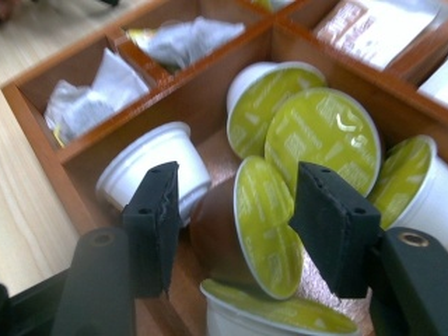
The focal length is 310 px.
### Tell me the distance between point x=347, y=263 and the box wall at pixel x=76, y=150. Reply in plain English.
My estimate is 10.9cm.

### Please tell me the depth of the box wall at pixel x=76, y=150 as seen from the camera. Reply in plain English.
Approximately 12.5cm.

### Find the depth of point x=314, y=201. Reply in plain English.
Its depth is about 8.4cm.

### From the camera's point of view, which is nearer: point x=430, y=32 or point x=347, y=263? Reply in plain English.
I'd say point x=347, y=263.

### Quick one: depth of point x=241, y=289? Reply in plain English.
It's 9.9cm away.

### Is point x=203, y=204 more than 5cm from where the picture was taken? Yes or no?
Yes.

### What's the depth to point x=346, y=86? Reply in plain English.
Around 13.8cm.

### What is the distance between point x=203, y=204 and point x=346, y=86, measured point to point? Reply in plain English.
roughly 8.5cm

